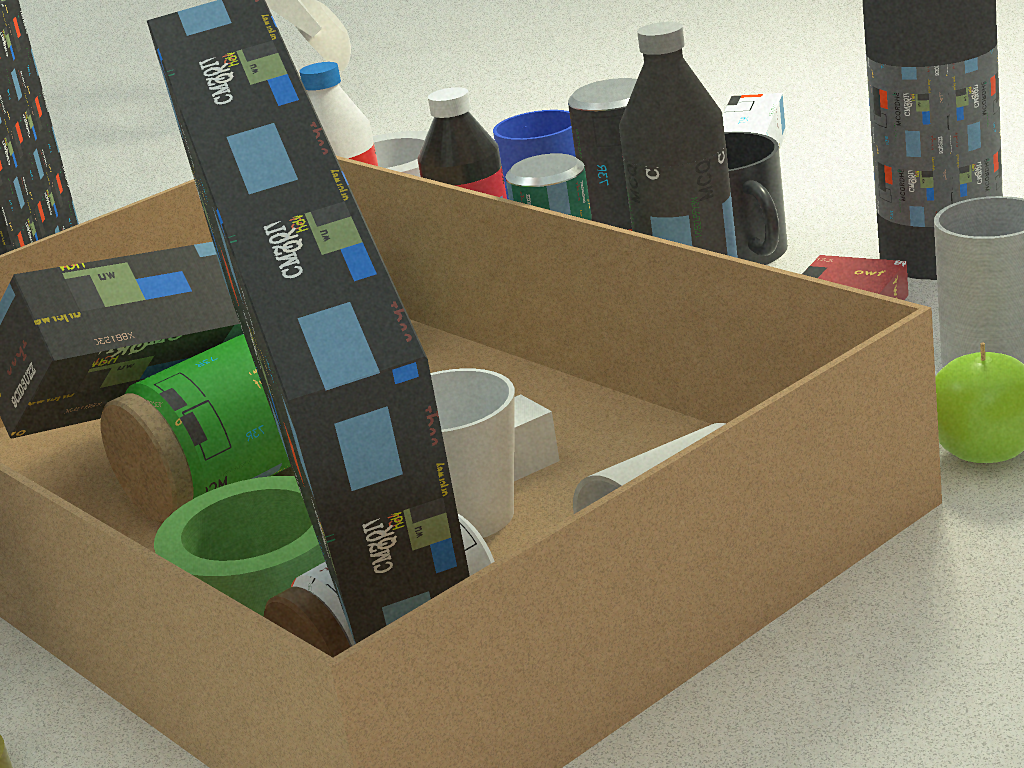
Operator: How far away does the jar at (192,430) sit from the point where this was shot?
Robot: Around 1.09 metres
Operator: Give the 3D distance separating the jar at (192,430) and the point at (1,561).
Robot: Around 0.14 metres
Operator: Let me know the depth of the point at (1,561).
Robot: Around 1.02 metres
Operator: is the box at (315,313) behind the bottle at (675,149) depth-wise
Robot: No
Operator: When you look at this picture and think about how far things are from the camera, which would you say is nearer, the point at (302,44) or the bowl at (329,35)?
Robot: The bowl at (329,35)
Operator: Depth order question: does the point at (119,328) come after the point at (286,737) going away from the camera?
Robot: Yes
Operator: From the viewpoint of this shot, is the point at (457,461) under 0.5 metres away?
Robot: No
